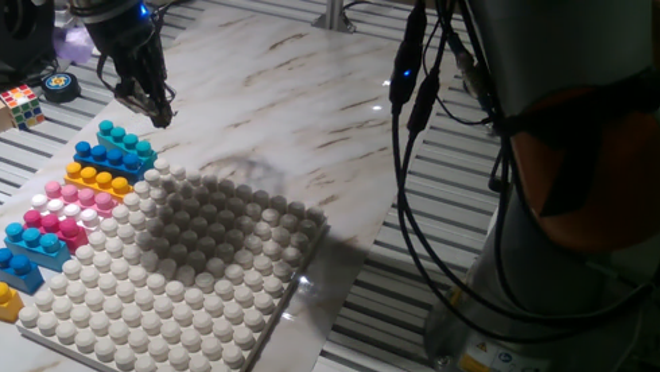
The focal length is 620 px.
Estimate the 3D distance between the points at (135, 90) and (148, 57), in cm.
6.0
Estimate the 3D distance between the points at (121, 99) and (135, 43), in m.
0.067
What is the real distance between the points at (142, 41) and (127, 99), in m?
0.069
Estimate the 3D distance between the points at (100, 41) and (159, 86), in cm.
11.0
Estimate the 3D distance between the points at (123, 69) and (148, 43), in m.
0.066
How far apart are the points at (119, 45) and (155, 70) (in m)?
0.079
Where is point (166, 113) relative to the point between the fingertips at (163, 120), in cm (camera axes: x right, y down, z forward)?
0.4, -0.8, -0.3
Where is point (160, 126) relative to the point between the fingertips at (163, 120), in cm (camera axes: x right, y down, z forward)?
-0.2, 1.0, -1.5
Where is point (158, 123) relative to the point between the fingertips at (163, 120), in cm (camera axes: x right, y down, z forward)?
-0.5, 0.7, -1.9
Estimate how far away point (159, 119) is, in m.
0.811
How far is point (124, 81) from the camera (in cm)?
73.5
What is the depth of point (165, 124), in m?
0.826
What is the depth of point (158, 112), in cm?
80.7
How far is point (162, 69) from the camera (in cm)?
81.1
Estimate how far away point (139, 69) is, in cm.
75.2
